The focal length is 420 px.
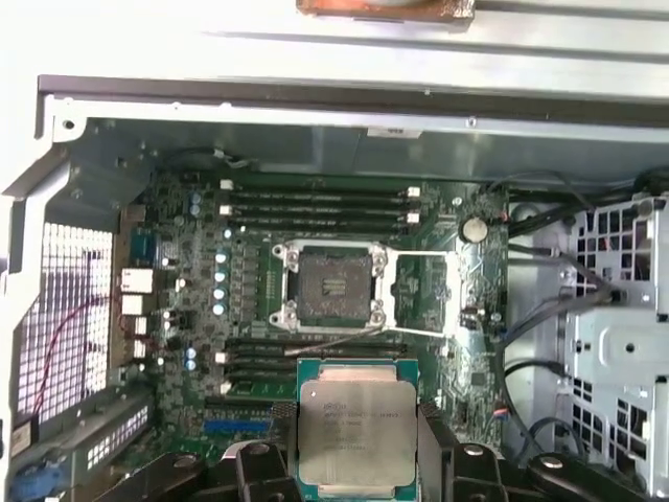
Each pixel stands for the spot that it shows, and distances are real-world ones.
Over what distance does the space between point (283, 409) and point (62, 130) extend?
0.163 meters

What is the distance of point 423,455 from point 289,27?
1.181 ft

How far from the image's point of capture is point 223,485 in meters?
0.100

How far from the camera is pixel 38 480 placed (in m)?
0.213

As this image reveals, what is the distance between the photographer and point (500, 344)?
12.93 inches

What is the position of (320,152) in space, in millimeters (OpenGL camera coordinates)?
(-8, 68, -276)

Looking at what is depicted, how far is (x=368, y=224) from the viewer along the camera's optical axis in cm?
33.9

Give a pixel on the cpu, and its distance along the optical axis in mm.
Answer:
(356, 437), 151 mm

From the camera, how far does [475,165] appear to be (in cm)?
29.6

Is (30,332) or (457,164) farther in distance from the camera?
(457,164)

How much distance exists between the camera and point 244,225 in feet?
1.105

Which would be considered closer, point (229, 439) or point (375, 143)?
point (375, 143)

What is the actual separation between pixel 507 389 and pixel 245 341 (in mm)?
216

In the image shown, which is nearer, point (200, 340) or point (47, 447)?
point (47, 447)

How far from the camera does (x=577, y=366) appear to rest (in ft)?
0.856

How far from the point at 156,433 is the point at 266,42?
338 mm

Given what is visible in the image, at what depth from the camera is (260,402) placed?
0.332m

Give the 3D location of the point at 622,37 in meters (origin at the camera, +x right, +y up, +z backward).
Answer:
(0.265, 0.199, -0.375)
